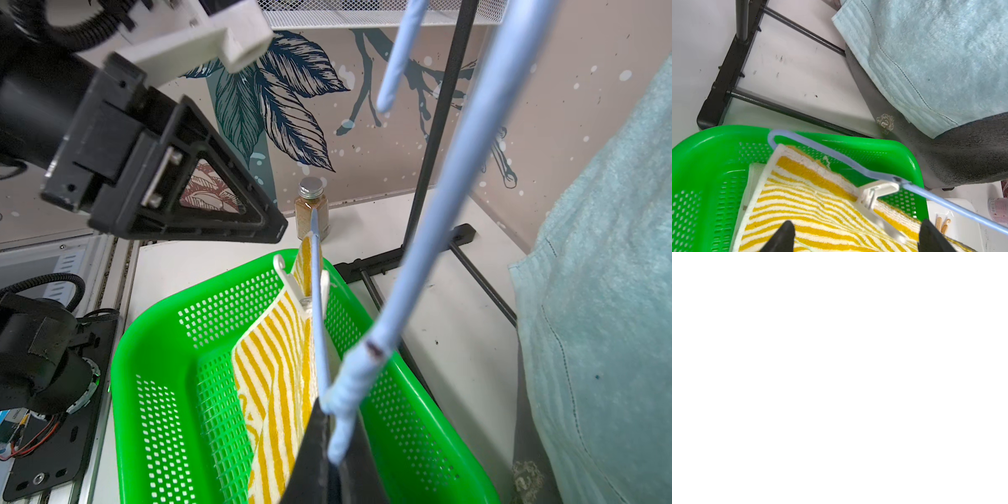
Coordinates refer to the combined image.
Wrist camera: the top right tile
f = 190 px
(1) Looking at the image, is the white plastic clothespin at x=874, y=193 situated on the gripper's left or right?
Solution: Easy: right.
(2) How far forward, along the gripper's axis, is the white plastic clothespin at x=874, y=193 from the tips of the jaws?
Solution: I'd say 4 cm.
